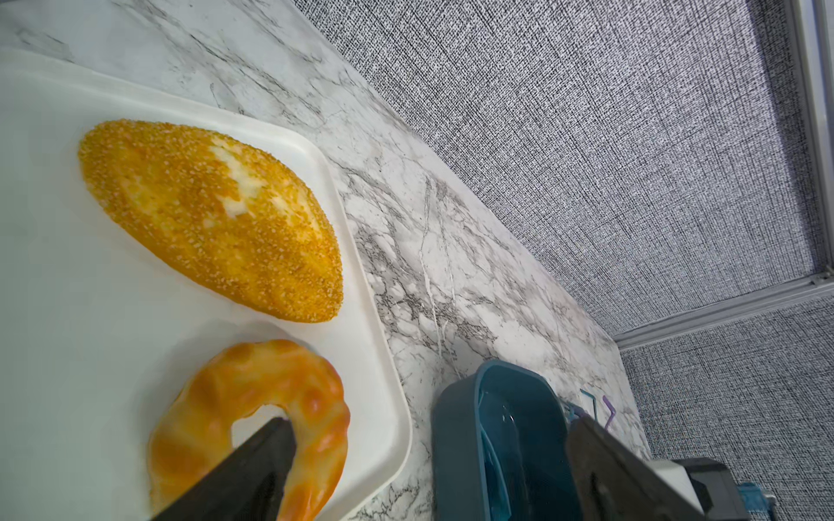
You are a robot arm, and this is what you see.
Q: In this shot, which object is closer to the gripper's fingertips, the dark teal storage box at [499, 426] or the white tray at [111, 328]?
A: white tray
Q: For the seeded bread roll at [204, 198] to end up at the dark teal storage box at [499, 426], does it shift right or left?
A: right
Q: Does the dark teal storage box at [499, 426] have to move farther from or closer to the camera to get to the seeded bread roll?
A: closer
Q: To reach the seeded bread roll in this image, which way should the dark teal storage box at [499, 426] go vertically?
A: up
